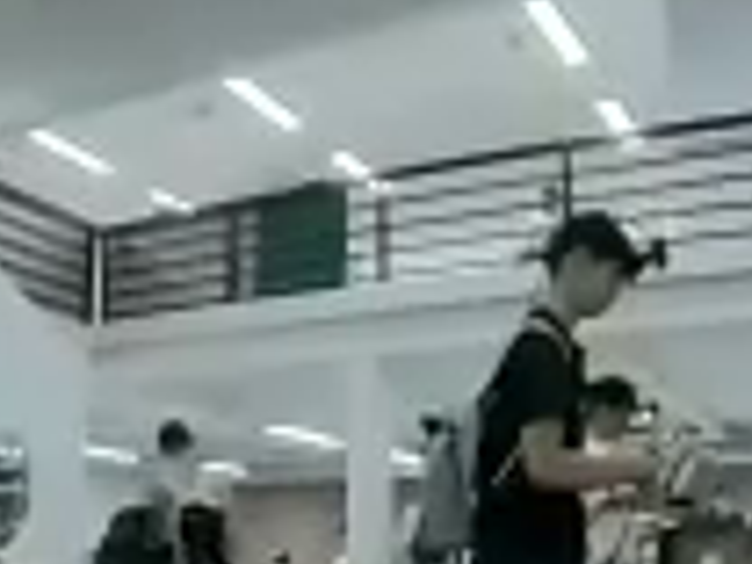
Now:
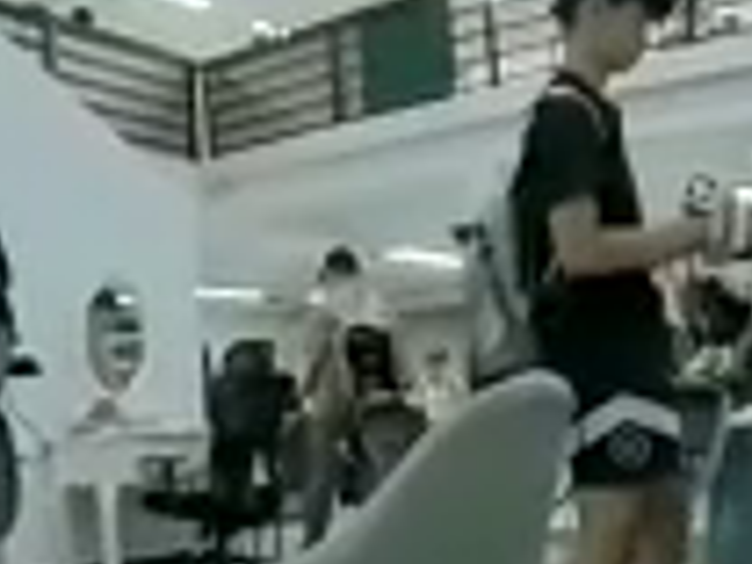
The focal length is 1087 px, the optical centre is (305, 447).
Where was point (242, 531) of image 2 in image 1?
out of view
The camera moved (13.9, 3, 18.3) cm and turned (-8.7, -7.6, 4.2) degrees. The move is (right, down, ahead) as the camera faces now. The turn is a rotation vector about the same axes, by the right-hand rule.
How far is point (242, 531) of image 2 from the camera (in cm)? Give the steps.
Match in image 1: out of view, so can't triangulate
Depth by eye ≈ 499.6 cm
